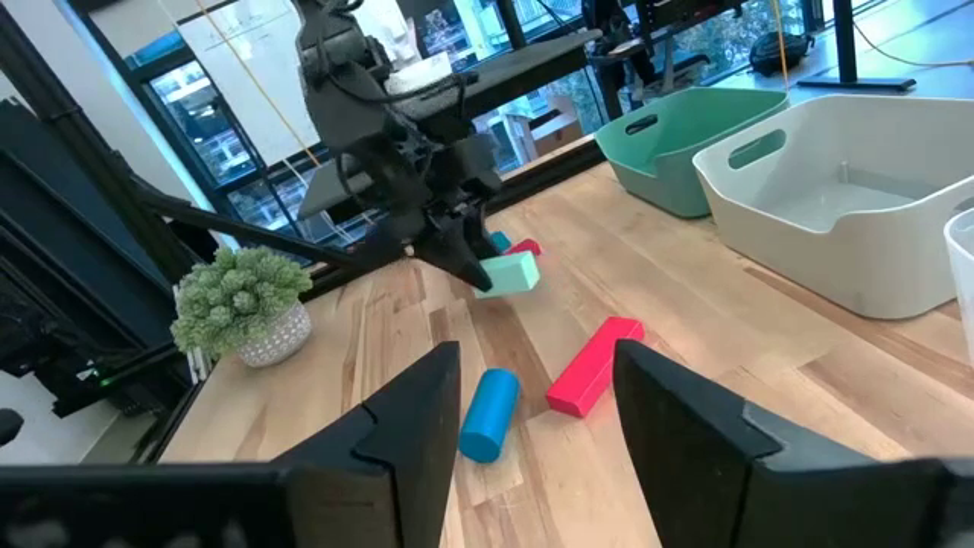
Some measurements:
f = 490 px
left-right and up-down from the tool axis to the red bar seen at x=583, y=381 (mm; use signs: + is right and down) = (+49, +133)
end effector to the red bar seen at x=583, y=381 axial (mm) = 200
